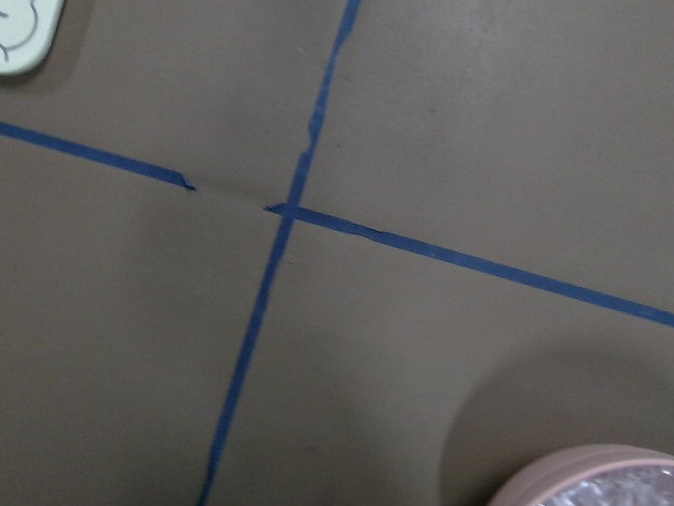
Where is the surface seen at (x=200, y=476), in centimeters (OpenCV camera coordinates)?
(-10.4, 17.1, 37.9)

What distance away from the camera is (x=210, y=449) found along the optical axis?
378 mm

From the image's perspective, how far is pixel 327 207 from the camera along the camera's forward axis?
37.1 cm

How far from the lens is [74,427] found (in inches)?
14.92

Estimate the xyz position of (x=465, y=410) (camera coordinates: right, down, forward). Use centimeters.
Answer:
(9.8, 11.9, 37.5)

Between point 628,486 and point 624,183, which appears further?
point 624,183

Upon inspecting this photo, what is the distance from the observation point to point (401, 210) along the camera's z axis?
0.370m

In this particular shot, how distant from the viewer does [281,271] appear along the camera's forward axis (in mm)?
373

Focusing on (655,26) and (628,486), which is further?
(655,26)

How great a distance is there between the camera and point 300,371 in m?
0.375

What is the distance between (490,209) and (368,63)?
141mm

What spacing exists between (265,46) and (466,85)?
0.152m

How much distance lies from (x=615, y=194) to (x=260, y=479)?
343 mm

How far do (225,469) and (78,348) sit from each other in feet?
0.475

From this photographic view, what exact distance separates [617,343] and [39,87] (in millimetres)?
476

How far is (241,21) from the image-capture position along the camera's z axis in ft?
1.203

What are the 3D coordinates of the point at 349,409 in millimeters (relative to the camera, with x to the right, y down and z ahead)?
(9, 119, 376)

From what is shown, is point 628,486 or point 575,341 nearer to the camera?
point 628,486

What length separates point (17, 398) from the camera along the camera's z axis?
1.242ft

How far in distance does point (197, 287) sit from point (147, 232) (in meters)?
0.056

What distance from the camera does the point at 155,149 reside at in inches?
14.60
